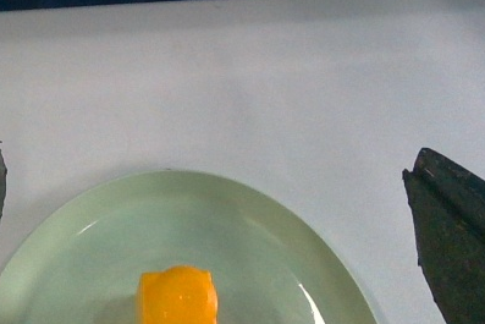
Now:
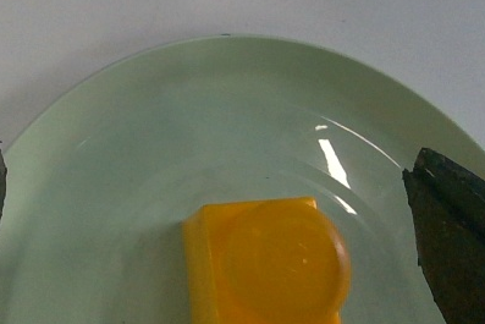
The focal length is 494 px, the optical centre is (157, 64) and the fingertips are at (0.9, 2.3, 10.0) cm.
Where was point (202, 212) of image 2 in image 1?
[141, 274]
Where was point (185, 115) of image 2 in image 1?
[141, 223]
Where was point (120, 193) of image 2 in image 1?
[95, 274]
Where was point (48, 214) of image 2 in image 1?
[46, 287]
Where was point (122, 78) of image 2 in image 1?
[100, 197]
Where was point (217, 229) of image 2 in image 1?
[148, 287]
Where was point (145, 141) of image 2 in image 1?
[114, 239]
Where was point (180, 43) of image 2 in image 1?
[138, 174]
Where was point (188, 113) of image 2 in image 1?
[143, 221]
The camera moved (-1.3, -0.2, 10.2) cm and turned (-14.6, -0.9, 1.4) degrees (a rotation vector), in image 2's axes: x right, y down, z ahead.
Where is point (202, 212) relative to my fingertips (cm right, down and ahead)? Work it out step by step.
Same point in image 1: (141, 274)
Lens distortion: small
Corrected for the turn = (141, 274) rotated by (14.6, 0.9, -1.4) degrees = (153, 137)
Shift in y = 137 − 212 = -75 px
Pixels from centre = 137 − 64 = 73 px
Depth = (focal length × move down − pixels from centre × move ahead) / shift = (494 × (-0.2) − 73 × 10.2) / (-75) = (-98.8 − 744.6) / (-75) = -843.4 / (-75) = 11.2 cm
Right of the camera = (x − centre x) × depth / focal length = (202 − 157) × 11.2 / 494 = 1.0 cm
Down from the camera = (y − centre y) × depth / focal length = (212 − 64) × 11.2 / 494 = 3.4 cm
Offset = (right, down, depth) − fingertips = (1.0, 3.4, 11.2) − (0.9, 2.3, 10.0) = (0.1, 1.1, 1.2) cm
Between the fingers? maybe
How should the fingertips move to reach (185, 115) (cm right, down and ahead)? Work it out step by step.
Same point in image 1: (141, 223)
Lens distortion: small
Corrected for the turn = (141, 223) rotated by (14.6, 0.9, -1.4) degrees = (152, 92)
Shift in x = 152 − 185 = -33 px
Pixels from centre = 152 − 157 = -5 px
Depth = (focal length × move right − pixels from centre × move ahead) / shift = (494 × (-1.3) − (-5) × 10.2) / (-33) = (-642.2 − (-51)) / (-33) = -591.2 / (-33) = 17.9 cm
Right of the camera = (x − centre x) × depth / focal length = (185 − 157) × 17.9 / 494 = 1.0 cm
Down from the camera = (y − centre y) × depth / focal length = (115 − 64) × 17.9 / 494 = 1.8 cm
Offset = (right, down, depth) − fingertips = (1.0, 1.8, 17.9) − (0.9, 2.3, 10.0) = (0.1, -0.5, 7.9) cm
Between the fingers? no
